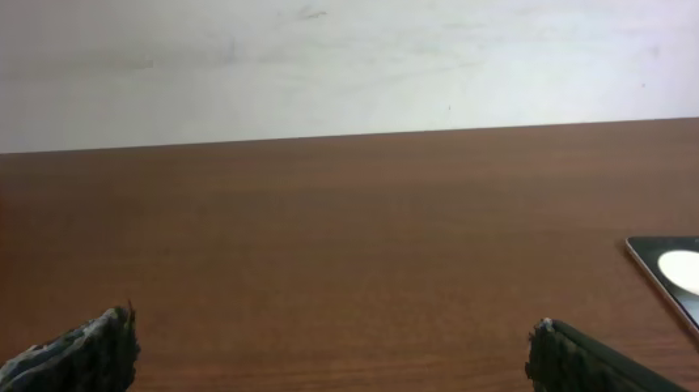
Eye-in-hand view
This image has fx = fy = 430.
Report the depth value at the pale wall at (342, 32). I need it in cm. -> Approximately 54.7 cm
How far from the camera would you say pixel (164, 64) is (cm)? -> Approximately 56.4 cm
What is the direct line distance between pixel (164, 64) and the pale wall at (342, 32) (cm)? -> Approximately 24.4 cm
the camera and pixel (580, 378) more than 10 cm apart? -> No
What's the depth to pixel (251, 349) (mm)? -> Approximately 305 mm
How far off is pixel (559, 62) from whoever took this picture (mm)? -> Approximately 569 mm
